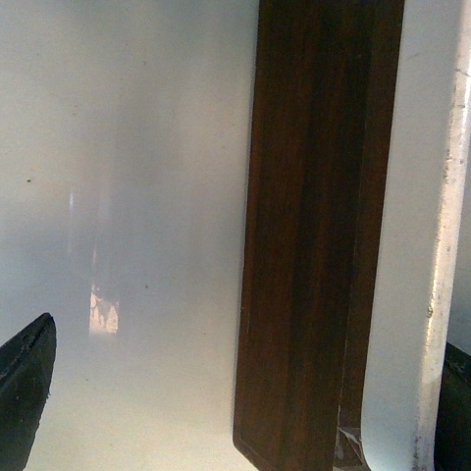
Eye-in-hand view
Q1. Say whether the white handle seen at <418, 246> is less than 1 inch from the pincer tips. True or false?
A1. False

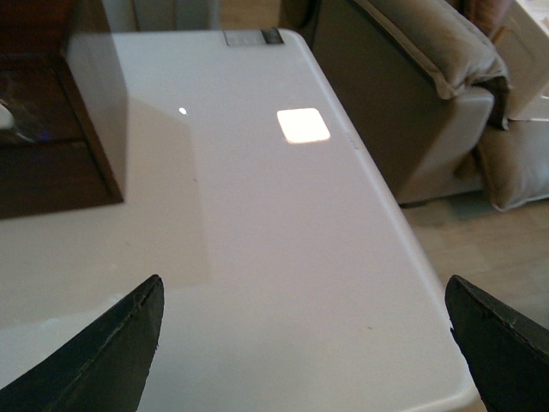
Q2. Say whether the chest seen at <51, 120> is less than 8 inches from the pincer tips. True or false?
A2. False

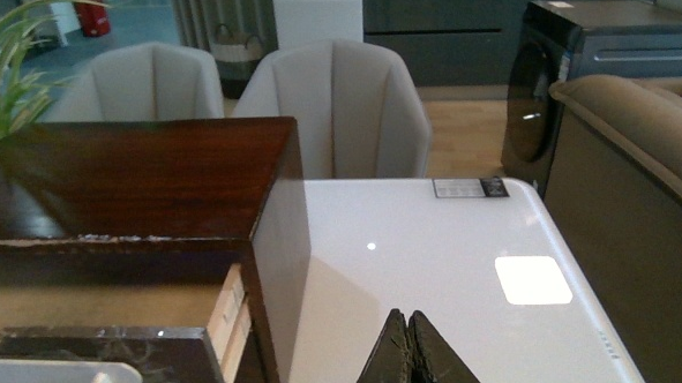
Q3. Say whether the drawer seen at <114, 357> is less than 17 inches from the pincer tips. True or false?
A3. True

